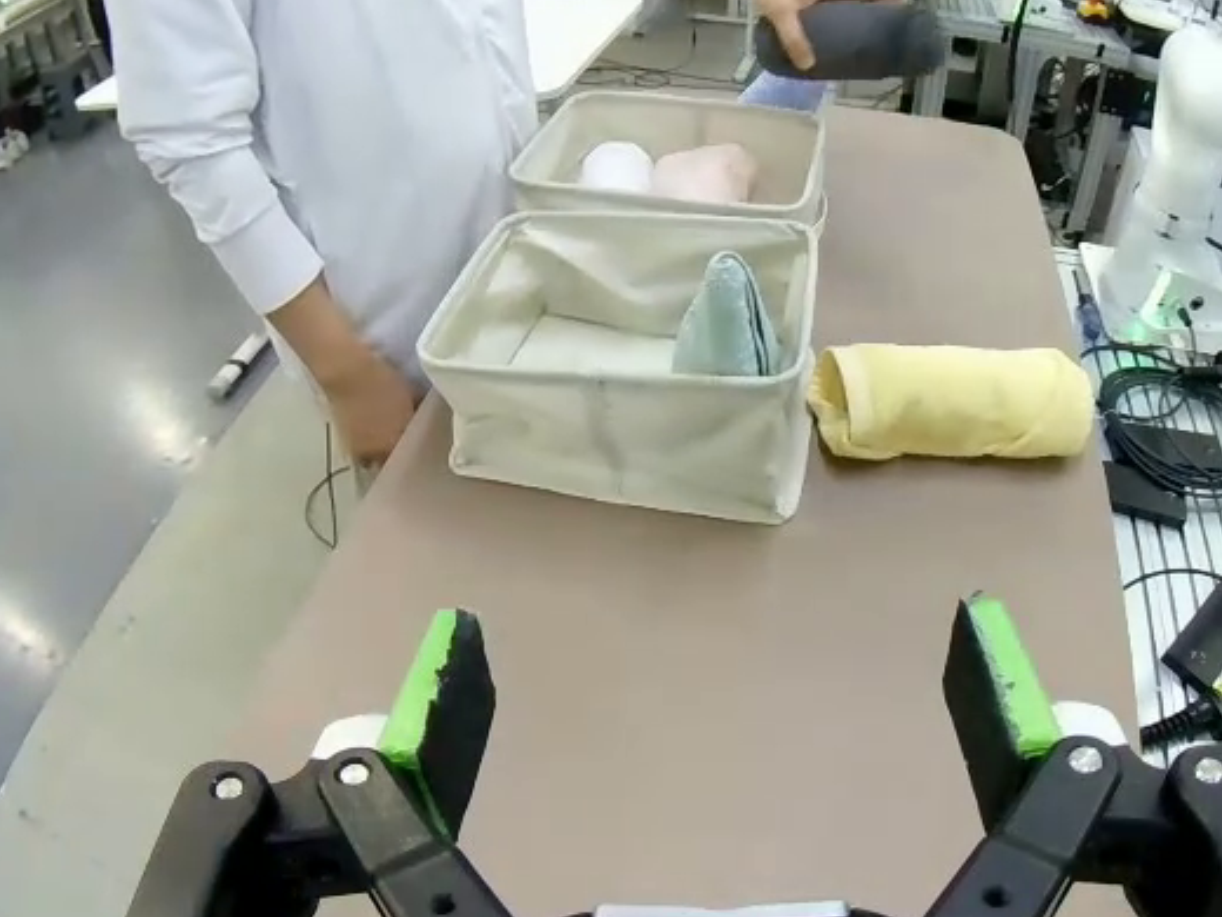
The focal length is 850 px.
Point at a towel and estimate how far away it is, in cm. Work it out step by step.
Location: (884, 403)
Opposite edges: (951, 346), (951, 457)
Apparent size = 457 - 346 = 111 px
Real size ≈ 9.0 cm
Depth = focal length * real size / apparent size = 850 * 9.0 / 111 = 68.9 cm
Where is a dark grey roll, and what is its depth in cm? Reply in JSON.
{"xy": [858, 38], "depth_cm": 74.2}
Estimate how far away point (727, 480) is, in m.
0.612
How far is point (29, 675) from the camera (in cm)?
136.4
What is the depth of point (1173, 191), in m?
0.946
